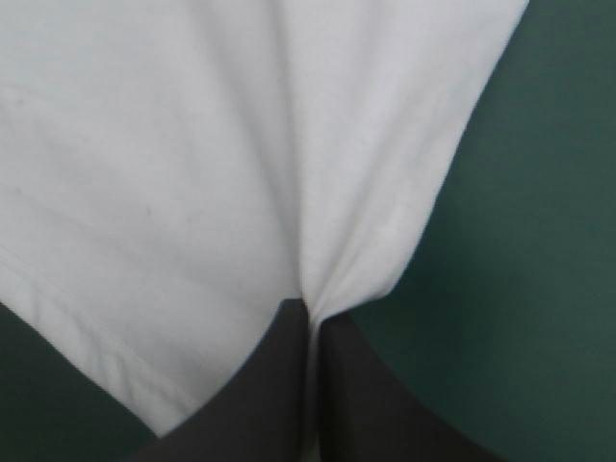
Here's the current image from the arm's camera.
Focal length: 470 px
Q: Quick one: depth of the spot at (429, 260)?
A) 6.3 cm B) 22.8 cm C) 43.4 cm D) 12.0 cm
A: B
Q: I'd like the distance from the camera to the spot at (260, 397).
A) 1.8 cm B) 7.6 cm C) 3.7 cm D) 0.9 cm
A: B
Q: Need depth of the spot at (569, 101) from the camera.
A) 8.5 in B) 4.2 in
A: A
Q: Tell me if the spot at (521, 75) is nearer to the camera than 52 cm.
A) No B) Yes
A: B
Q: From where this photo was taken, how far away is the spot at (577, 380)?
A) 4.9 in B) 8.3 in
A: B
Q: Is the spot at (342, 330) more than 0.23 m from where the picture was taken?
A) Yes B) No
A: B
